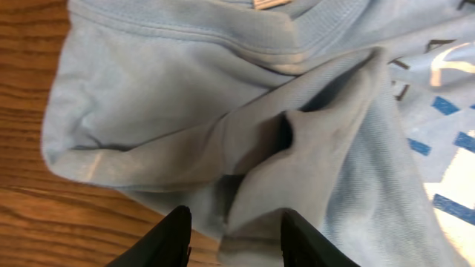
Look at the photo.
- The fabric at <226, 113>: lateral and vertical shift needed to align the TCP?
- 0.5 cm to the left and 3.0 cm up, roughly.
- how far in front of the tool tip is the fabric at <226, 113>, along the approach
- About 3.7 cm.
